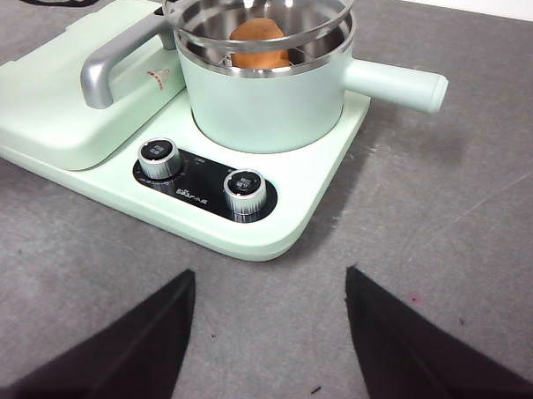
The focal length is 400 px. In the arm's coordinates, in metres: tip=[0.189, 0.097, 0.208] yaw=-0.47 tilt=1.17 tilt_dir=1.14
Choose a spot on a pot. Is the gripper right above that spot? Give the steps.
Pot: pixel (265, 99)
Where the gripper would land: below the picture
Gap right in the picture ≈ -0.008 m
Gap up in the picture ≈ 0.206 m
Picture right, in the arm's axes = (cos(yaw), sin(yaw)) = (cos(-0.47), sin(-0.47)) = (0.892, -0.453)
Picture up, in the arm's axes = (-sin(yaw), cos(yaw)) = (0.453, 0.892)
Move = gap right × picture right + gap up × picture up = -0.008 × (0.892, -0.453) + 0.206 × (0.453, 0.892) = (0.086, 0.187) m
Target = tip + move = (0.189, 0.097) + (0.086, 0.187) = (0.275, 0.284) m
Length of the move = √(0.086² + 0.187²) = 0.206 m
Lined up (within 0.02 m)? 0.206 ≥ 0.02, so no
